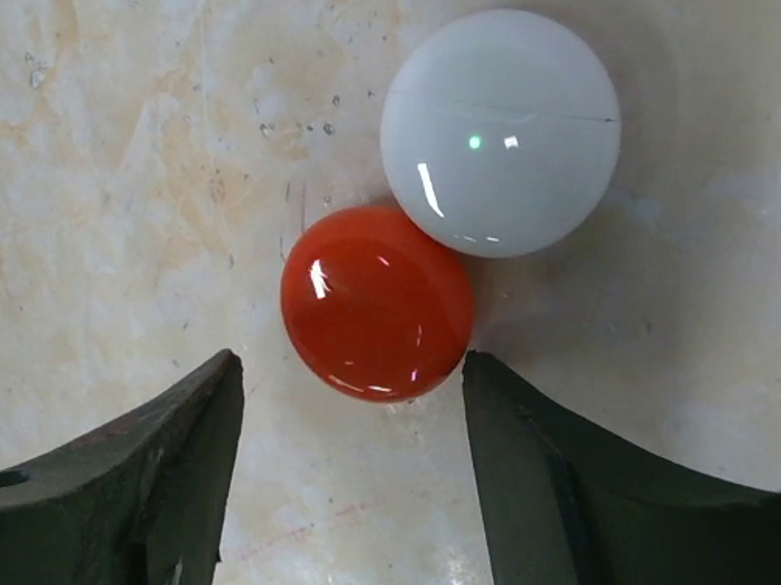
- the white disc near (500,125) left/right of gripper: right
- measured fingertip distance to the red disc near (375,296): 2.0 cm
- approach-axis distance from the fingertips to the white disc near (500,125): 1.6 cm
